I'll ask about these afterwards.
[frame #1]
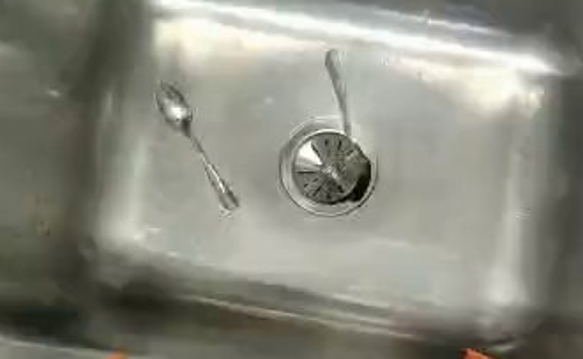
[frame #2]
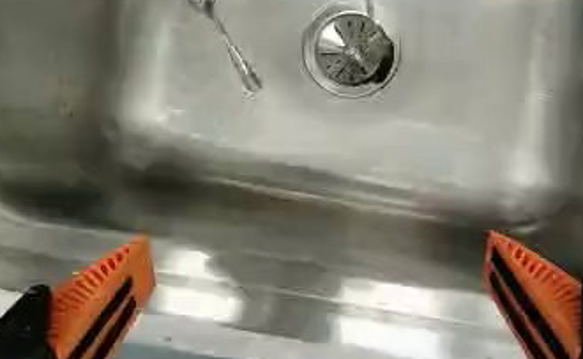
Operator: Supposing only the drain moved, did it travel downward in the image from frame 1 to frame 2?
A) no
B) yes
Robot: A
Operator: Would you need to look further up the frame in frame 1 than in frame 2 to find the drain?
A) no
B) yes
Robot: A
